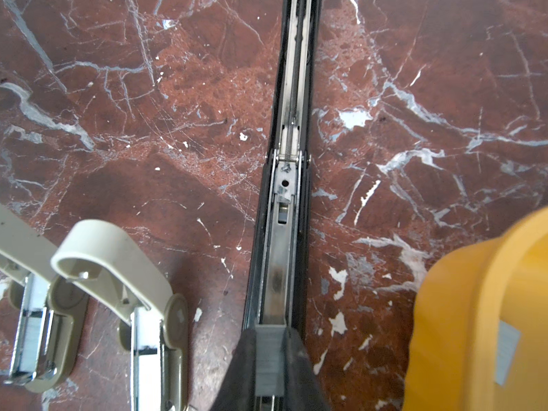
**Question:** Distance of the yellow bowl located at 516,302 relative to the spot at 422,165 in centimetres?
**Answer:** 8.3cm.

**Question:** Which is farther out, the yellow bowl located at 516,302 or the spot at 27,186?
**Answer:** The spot at 27,186.

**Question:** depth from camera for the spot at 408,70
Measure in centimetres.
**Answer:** 16.8cm.

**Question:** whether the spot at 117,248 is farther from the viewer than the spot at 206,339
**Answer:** No.

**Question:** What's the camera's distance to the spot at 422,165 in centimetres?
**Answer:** 15.1cm.

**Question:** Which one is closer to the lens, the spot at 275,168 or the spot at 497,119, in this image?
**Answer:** The spot at 275,168.

